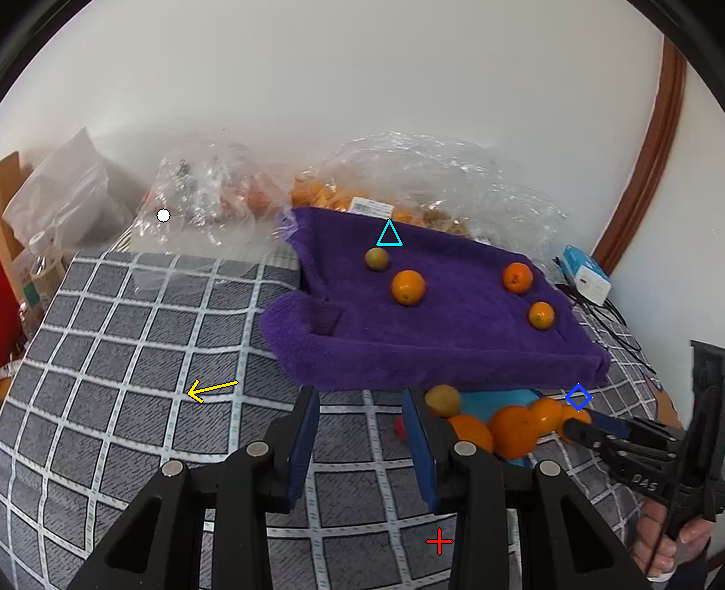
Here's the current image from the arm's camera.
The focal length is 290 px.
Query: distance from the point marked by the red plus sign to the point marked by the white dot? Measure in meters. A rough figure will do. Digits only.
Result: 0.35
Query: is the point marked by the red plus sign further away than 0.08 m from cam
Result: Yes
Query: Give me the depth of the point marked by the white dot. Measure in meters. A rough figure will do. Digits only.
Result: 0.24
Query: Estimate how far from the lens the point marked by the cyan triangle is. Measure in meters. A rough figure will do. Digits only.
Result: 0.34
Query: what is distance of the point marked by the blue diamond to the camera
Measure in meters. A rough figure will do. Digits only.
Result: 0.23
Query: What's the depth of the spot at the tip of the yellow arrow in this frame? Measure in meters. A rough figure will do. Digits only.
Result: 0.15
